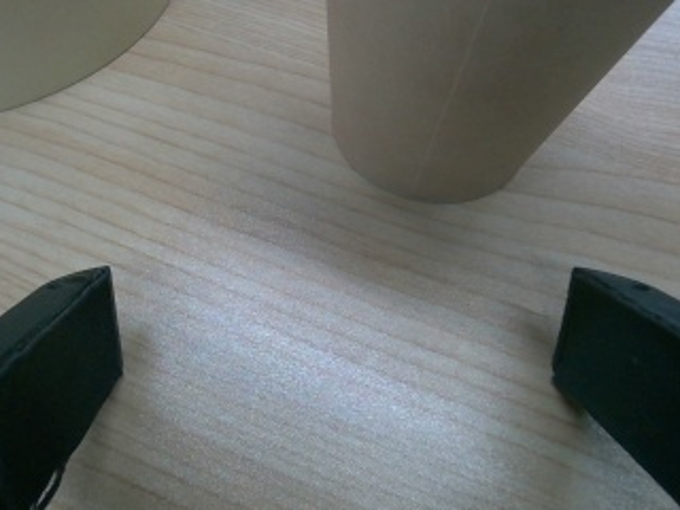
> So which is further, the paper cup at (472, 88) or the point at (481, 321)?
The point at (481, 321).
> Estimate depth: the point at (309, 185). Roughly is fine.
About 12 cm.
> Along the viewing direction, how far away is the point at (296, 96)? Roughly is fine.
About 13 cm.
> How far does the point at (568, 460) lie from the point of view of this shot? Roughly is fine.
About 10 cm.
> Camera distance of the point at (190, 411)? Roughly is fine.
About 9 cm.
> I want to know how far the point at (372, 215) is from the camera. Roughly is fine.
About 12 cm.
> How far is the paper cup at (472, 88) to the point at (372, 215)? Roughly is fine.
About 4 cm.
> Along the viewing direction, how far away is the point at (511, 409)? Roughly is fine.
About 10 cm.
